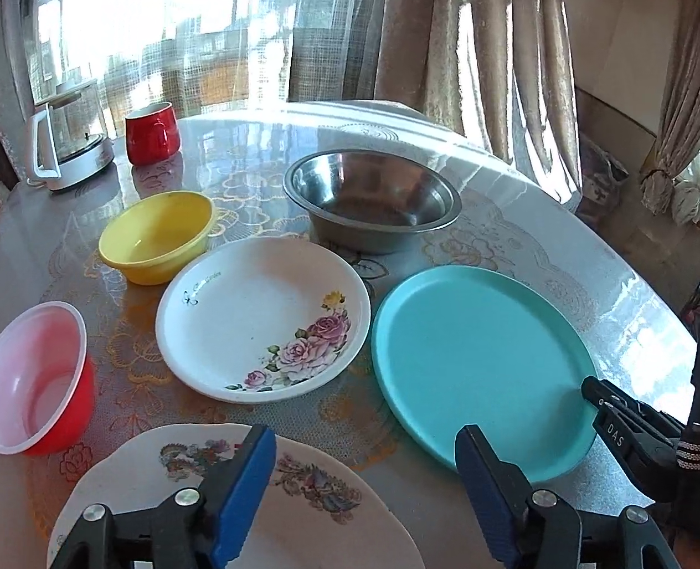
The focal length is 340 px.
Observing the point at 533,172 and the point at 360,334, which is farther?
the point at 533,172

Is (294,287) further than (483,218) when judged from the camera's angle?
No

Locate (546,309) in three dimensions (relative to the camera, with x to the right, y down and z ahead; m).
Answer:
(0.189, 0.019, 0.290)

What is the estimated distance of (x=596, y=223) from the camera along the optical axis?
1.727 metres

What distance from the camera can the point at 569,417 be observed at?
215mm

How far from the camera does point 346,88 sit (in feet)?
3.260

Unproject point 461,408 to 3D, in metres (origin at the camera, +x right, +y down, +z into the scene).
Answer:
(0.078, 0.084, 0.216)

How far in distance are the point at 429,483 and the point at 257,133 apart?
578mm

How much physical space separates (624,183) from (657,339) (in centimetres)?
186.2

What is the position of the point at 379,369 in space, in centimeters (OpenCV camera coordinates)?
(1.9, 5.5, 21.7)

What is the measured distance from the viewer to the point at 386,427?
0.202m

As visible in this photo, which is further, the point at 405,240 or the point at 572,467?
the point at 405,240

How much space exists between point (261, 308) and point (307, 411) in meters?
0.091

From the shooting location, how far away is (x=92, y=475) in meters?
0.119

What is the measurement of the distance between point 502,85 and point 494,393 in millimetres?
989

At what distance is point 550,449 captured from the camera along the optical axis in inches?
7.68

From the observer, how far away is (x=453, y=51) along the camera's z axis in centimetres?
77.4

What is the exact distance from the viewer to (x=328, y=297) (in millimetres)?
268

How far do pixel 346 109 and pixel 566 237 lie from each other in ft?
1.752

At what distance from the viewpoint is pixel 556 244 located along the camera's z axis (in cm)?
40.9

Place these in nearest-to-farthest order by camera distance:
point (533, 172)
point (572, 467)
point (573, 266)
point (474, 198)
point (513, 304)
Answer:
point (572, 467) < point (513, 304) < point (573, 266) < point (474, 198) < point (533, 172)

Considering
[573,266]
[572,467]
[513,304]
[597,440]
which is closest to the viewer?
[572,467]

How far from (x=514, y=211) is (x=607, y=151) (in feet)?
6.442
